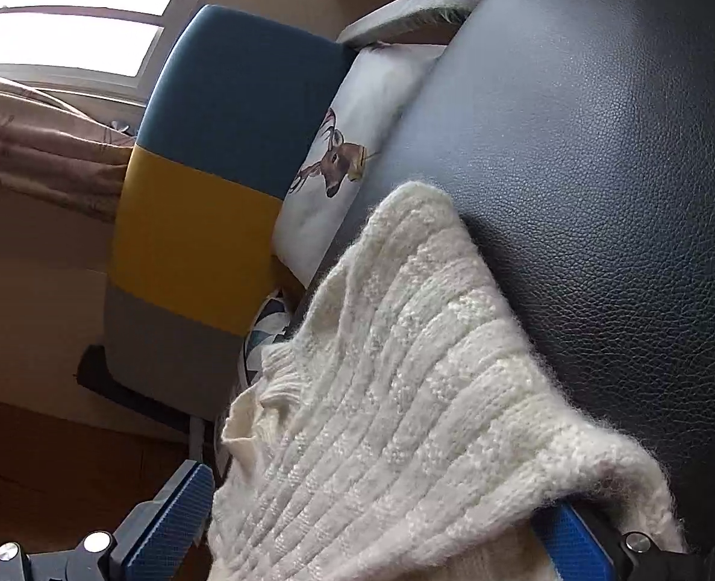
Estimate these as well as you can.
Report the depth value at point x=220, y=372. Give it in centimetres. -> 97.2
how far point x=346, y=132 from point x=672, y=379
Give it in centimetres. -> 57.4
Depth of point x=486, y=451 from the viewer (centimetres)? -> 10.3
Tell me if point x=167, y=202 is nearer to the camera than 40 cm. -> no
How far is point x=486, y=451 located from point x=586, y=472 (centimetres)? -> 3.6
